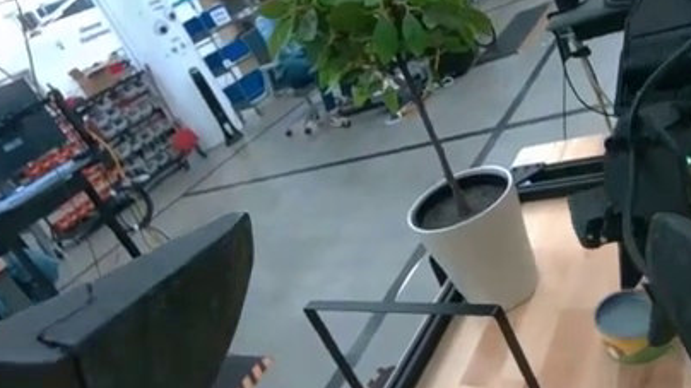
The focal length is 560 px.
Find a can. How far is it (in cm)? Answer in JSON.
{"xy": [625, 308], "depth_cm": 53.8}
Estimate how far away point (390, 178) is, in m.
3.87
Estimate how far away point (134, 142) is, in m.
5.64
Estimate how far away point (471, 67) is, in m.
5.40
